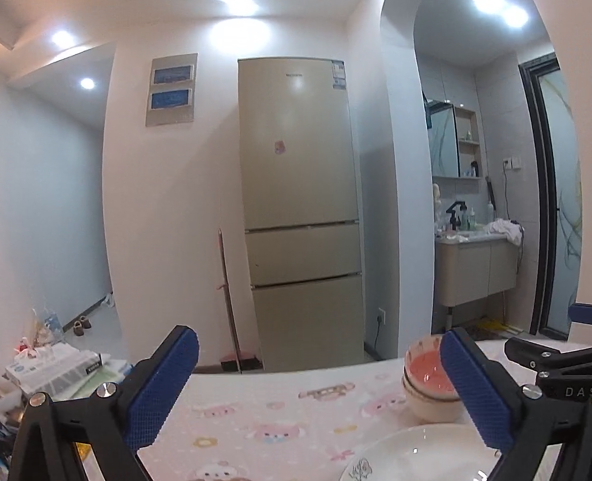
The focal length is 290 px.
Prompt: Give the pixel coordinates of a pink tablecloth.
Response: [271, 439]

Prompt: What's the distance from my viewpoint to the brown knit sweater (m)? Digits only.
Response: not visible

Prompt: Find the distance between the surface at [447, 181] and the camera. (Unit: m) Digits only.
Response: 1.95

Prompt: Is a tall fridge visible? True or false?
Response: true

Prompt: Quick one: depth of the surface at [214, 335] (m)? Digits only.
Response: 1.71

